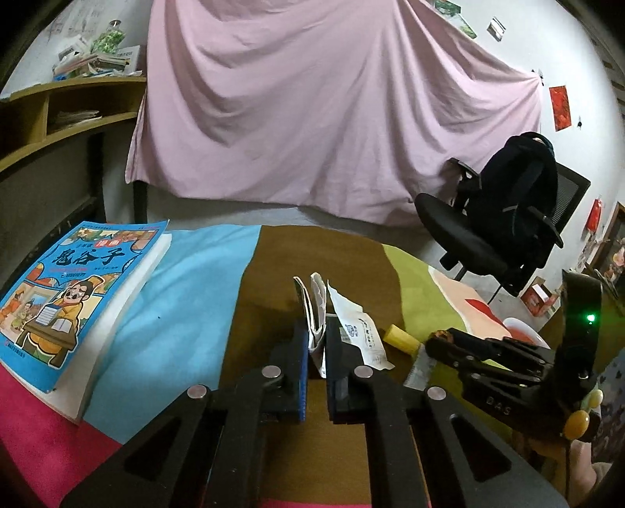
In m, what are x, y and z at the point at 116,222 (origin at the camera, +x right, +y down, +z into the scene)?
(-1.003, -0.210, 0.901)

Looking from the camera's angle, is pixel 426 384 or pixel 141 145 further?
pixel 141 145

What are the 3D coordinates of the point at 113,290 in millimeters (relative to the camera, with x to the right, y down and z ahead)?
(-144, 19, 126)

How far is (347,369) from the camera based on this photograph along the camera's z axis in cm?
8.0

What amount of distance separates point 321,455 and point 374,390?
6.8 centimetres

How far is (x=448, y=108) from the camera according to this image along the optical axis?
752 millimetres

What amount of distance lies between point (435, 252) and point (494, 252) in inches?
24.58

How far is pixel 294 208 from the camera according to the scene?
1008 millimetres

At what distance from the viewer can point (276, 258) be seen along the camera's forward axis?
22.8 centimetres

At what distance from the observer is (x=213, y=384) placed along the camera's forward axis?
11.1 cm

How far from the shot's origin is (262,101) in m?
0.689

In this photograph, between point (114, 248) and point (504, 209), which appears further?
point (504, 209)

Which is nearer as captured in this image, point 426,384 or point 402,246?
point 426,384

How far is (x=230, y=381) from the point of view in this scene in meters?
0.115

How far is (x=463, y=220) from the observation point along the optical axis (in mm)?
754

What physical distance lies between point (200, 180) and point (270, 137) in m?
0.310

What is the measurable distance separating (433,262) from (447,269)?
1.456 ft

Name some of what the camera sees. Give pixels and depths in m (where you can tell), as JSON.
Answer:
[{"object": "folded white paper packet", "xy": [317, 313]}, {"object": "office chair", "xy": [479, 253], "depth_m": 0.564}, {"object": "flat white printed sachet", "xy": [361, 332], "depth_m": 0.163}, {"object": "yellow cylinder", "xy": [400, 338], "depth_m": 0.176}, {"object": "pink sheet", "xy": [332, 110], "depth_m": 0.754}, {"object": "dark backpack", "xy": [512, 184], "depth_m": 0.552}]
